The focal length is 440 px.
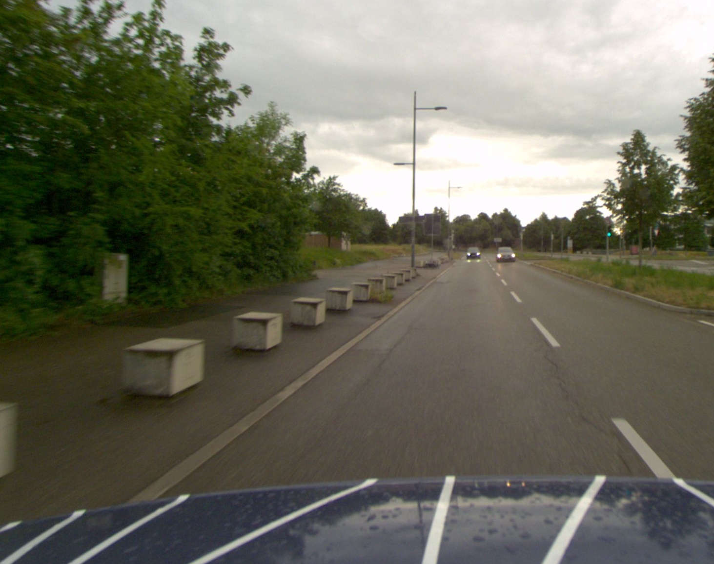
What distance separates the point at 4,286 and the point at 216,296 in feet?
17.5

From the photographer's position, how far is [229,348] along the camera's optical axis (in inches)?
273

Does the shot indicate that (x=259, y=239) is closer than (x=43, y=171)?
No

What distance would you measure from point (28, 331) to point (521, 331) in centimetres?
845

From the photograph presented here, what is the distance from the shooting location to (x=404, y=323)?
10.3 meters

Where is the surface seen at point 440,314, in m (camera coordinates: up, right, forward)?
(-0.83, 2.24, 11.19)

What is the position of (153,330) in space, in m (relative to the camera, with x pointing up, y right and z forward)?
(-0.86, -3.55, 9.28)

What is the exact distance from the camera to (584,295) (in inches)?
551

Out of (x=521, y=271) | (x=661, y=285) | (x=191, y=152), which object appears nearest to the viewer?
(x=191, y=152)

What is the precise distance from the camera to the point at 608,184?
18.9m

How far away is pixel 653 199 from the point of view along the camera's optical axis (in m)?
16.1

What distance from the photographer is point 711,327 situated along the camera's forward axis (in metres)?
7.91

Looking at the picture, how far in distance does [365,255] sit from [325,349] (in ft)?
113

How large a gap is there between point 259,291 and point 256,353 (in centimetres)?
868

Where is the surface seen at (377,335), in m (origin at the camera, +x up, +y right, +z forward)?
(-1.05, 0.50, 9.05)

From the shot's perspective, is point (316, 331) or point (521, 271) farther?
point (521, 271)

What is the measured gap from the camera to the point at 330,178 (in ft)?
132

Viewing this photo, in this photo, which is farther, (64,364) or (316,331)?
(316,331)

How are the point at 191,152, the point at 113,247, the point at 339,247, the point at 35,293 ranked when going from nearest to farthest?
the point at 35,293 < the point at 113,247 < the point at 191,152 < the point at 339,247

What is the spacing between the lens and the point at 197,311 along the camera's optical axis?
1166 centimetres

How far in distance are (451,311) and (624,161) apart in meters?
13.3

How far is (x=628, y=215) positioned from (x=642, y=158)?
2983 mm

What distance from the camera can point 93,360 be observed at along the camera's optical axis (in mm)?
7268
